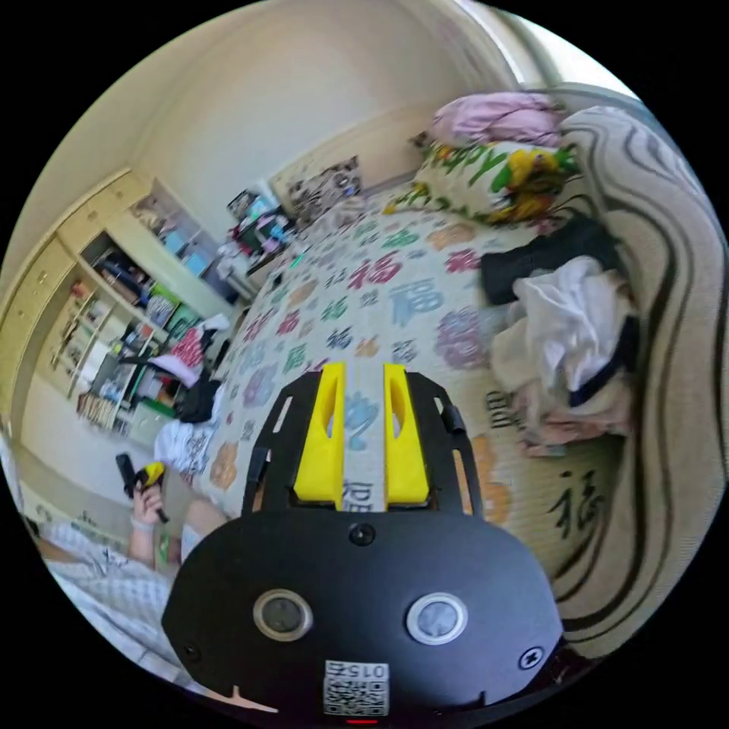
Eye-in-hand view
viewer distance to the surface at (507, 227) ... 51.1 centimetres
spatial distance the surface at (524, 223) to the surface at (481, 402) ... 65.7 centimetres
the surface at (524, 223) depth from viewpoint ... 48.7 centimetres
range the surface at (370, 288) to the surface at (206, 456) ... 83.4 centimetres
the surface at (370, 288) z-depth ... 63.7 centimetres
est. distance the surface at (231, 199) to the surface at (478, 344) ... 259.7 centimetres
